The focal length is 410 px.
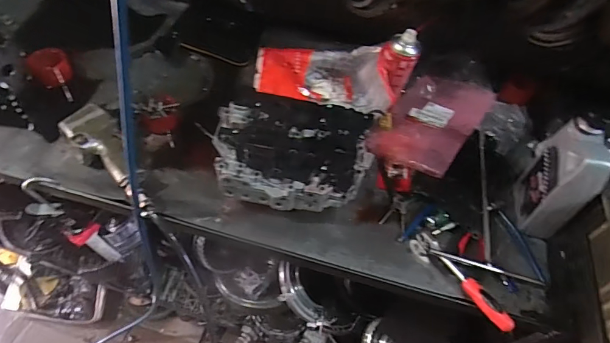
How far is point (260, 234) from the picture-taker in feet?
2.211

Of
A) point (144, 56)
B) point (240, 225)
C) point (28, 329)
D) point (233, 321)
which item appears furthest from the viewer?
point (28, 329)

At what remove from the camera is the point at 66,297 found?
128.7 cm

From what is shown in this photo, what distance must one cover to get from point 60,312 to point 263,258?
2.547 ft

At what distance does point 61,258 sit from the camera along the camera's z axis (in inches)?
40.02

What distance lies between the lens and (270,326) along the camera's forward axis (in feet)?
3.360

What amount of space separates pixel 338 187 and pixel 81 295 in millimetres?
1061

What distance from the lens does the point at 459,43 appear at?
97.1 cm

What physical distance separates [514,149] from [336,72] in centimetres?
42.9

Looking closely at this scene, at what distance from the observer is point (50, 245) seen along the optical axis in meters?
0.997

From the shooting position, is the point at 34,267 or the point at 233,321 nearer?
the point at 233,321

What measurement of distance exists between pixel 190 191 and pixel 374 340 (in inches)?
21.66

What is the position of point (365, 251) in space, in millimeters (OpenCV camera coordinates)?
(103, 136, 691)

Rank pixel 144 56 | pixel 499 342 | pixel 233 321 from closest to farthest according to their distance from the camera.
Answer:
pixel 499 342 < pixel 144 56 < pixel 233 321

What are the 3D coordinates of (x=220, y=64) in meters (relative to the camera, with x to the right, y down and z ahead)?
(-0.198, -0.252, 0.952)

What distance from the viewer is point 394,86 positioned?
0.824 meters

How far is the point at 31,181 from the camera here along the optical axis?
674 mm

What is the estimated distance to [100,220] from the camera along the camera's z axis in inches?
39.96

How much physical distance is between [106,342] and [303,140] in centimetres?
102.2

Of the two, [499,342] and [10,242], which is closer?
[499,342]

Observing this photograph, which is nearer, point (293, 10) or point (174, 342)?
point (293, 10)

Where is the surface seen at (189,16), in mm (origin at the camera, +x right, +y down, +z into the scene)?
(-275, -369, 963)

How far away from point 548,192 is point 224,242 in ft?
2.163
